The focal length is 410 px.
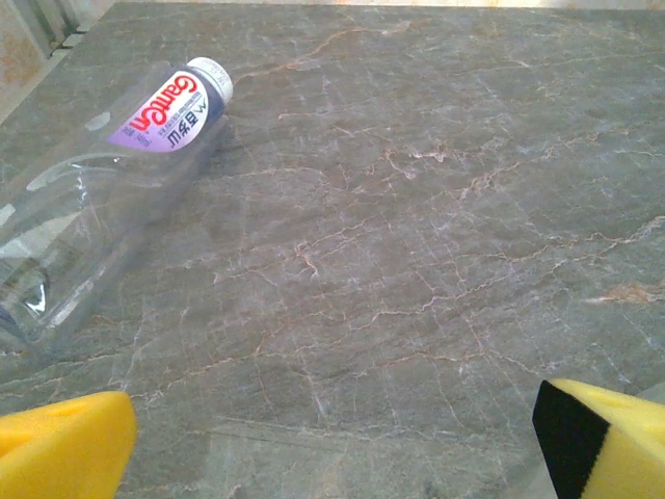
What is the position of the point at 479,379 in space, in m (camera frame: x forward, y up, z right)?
(0.167, -0.053, 0.063)

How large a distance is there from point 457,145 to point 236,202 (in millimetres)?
142

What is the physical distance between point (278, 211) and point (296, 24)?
22.8 cm

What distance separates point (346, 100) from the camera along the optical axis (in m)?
0.290

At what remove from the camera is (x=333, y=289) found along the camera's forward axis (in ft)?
0.638

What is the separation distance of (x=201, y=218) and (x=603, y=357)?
0.667ft

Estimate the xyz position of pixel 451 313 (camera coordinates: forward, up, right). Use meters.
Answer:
(0.186, -0.029, 0.057)

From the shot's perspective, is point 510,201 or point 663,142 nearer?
point 510,201

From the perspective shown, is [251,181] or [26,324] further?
[251,181]

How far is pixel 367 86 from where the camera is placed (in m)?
0.299

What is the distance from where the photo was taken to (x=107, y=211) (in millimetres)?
195

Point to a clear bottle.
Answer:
(114,187)

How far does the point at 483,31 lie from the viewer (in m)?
0.349

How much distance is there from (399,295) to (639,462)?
13.1 centimetres

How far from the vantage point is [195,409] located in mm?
162

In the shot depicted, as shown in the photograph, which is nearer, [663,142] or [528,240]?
[528,240]

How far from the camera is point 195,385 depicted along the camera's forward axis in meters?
0.168

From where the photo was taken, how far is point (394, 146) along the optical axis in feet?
0.846
